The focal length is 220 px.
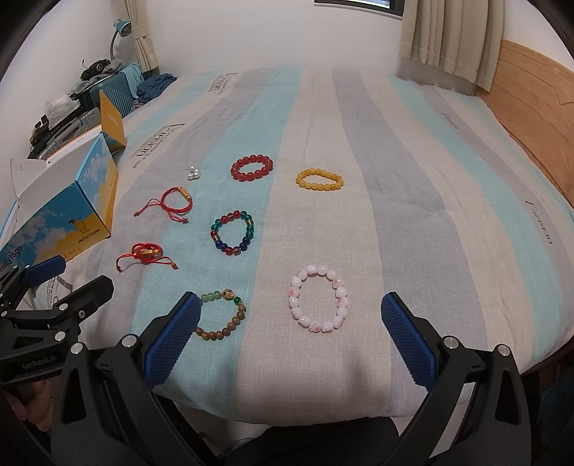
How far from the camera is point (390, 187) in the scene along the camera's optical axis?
340 millimetres

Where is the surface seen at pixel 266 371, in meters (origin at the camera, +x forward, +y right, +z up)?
(0.177, -0.025, -0.129)

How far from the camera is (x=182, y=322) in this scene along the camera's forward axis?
0.283 ft

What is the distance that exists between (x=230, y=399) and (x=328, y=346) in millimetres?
109

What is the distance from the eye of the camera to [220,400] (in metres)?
0.157

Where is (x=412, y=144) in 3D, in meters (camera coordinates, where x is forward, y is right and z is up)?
(0.461, 0.299, 0.223)

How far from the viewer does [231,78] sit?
855 millimetres

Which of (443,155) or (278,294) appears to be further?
(443,155)

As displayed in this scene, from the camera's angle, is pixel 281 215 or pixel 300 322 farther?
pixel 281 215

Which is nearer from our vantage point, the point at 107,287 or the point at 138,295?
the point at 107,287

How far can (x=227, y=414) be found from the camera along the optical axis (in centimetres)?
15.2

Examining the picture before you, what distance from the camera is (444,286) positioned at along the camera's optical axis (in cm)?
22.5

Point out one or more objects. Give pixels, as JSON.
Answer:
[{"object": "pink-white bracelet", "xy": [318, 298]}]

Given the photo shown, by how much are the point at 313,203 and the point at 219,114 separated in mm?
507

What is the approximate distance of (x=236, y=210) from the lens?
301mm

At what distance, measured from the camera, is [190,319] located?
3.72 inches

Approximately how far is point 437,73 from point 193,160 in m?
1.396

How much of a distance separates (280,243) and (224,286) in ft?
0.281
